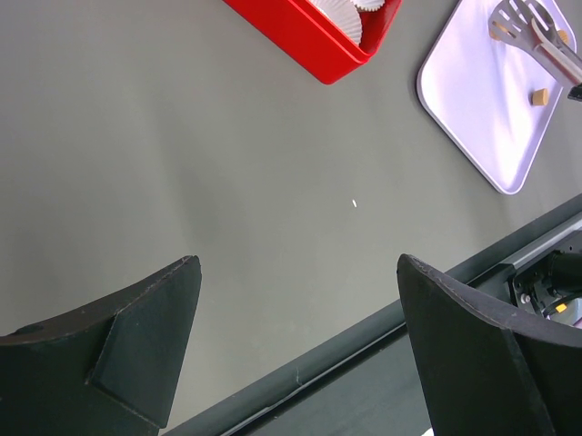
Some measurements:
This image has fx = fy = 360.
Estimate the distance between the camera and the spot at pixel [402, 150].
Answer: 15.6 inches
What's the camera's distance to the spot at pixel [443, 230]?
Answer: 16.7 inches
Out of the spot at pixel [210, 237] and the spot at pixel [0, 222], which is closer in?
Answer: the spot at pixel [0, 222]
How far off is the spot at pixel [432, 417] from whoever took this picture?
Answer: 4.4 inches
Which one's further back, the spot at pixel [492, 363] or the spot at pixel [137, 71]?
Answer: the spot at pixel [137, 71]
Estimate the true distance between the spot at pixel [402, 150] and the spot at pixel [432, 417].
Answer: 12.8 inches
